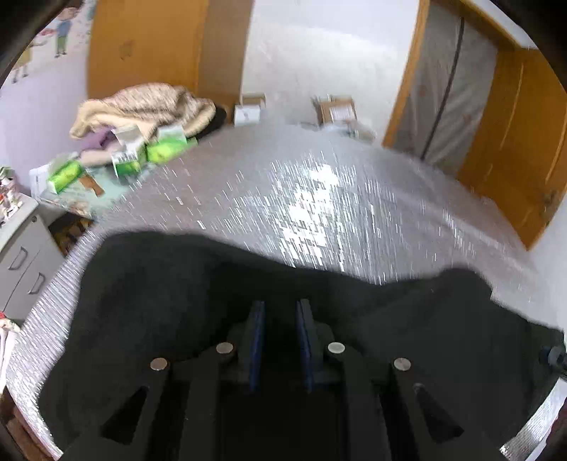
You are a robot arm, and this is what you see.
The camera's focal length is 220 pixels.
how far past the black garment at (160, 284) is the beige blanket at (142, 106), depth-wise
Give it in mm. 323
Which object, the surface at (135, 155) or the surface at (309, 118), has more distance to the camera? surface at (309, 118)
Which lies at a shorter distance from the camera: the surface at (390, 380) or the surface at (150, 278)? surface at (390, 380)
camera to the surface at (399, 117) distance pls
Give it in mm. 1016
In this picture, how far from the camera is the surface at (293, 113)? Give it in mm. 1176
Find the distance between the surface at (310, 134) and the camera. Give it in mm. 461
